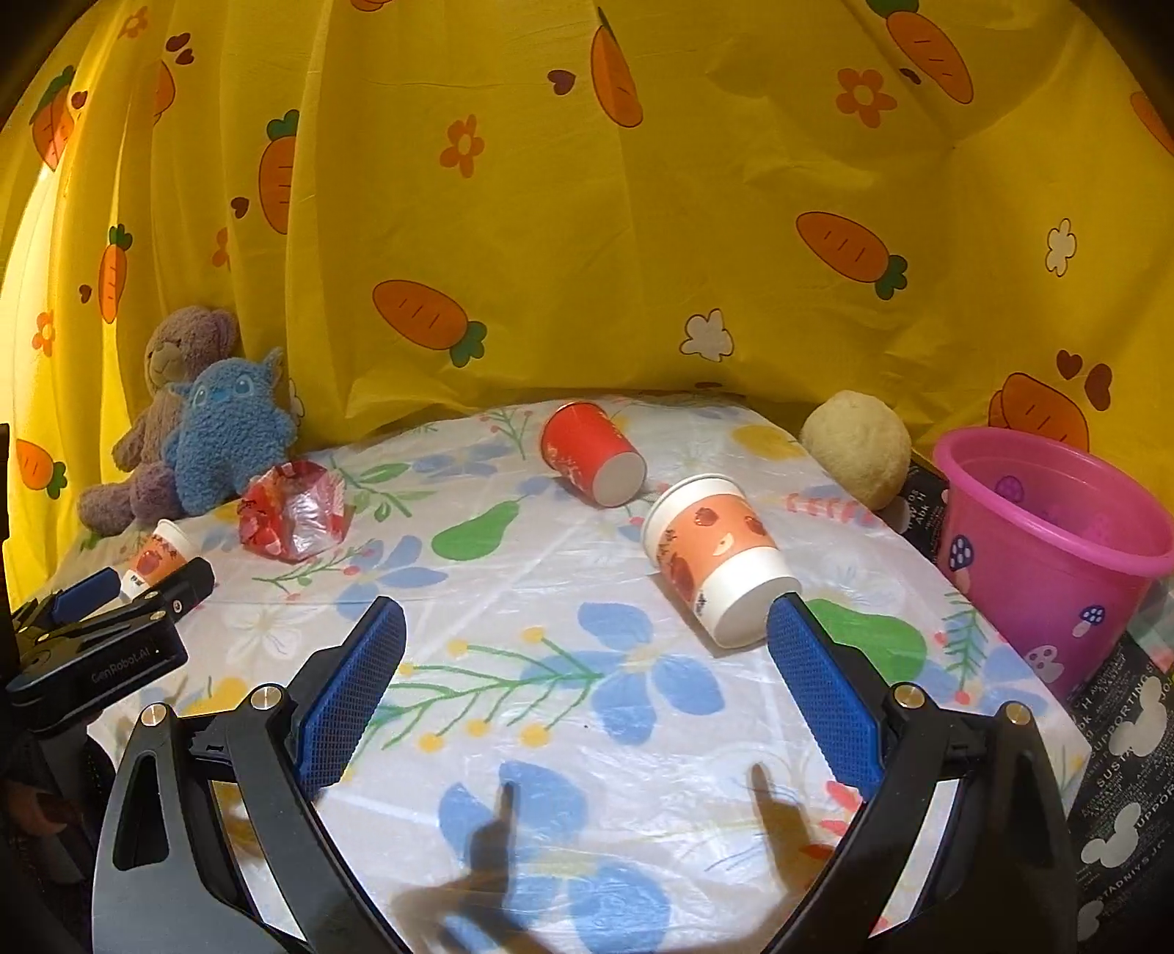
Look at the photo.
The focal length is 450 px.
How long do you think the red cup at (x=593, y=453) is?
10.2 cm.
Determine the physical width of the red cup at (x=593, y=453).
6.0 cm.
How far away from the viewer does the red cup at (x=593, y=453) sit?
36.1 cm.
